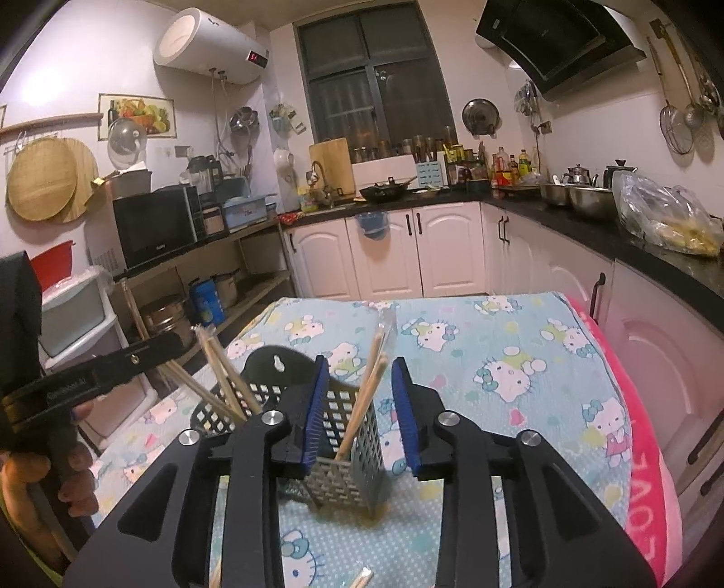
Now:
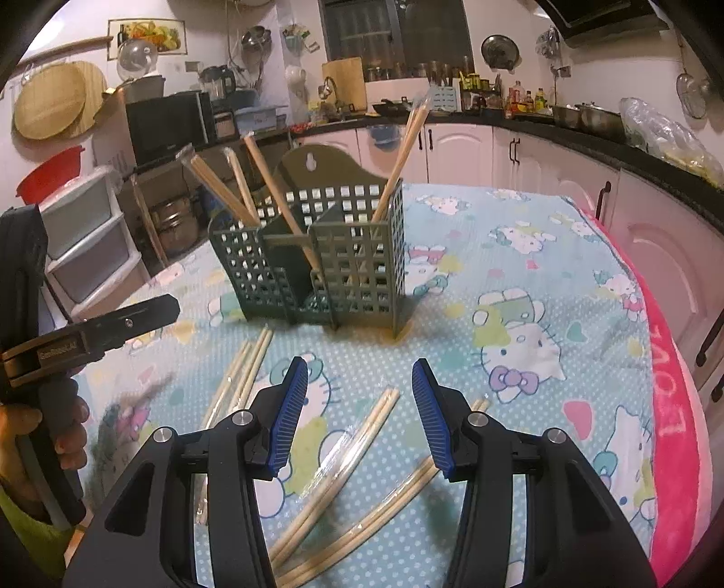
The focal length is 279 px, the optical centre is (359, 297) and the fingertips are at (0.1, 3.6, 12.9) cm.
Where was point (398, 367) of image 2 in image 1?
[374, 549]
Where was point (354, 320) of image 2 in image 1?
[333, 503]
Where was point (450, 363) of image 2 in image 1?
[419, 546]
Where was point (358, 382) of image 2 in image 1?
[339, 561]
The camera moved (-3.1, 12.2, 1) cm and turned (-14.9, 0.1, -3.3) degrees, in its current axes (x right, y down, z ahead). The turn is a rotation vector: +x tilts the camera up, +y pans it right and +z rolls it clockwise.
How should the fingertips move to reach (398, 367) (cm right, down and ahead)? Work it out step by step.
Same point in image 1: (374, 549)
Lens distortion: too large to triangulate
Depth ~ 21.8 cm
Right of the camera = (x - centre x) * depth / focal length = (398 - 359) * 21.8 / 279 = 3.0 cm
Down from the camera = (y - centre y) * depth / focal length = (367 - 297) * 21.8 / 279 = 5.5 cm
From the fingertips = (right, down, depth) - fingertips = (3.0, 5.5, 21.8) - (0.1, 3.6, 12.9) = (2.9, 1.9, 8.9) cm
Between the fingers? no
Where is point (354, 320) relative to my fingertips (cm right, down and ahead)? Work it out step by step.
Same point in image 1: (333, 503)
Lens distortion: too large to triangulate
Depth ~ 25.9 cm
Right of the camera = (x - centre x) * depth / focal length = (354 - 359) * 25.9 / 279 = -0.5 cm
Down from the camera = (y - centre y) * depth / focal length = (320 - 297) * 25.9 / 279 = 2.1 cm
From the fingertips = (right, down, depth) - fingertips = (-0.5, 2.1, 25.9) - (0.1, 3.6, 12.9) = (-0.6, -1.5, 13.0) cm
Between the fingers? no
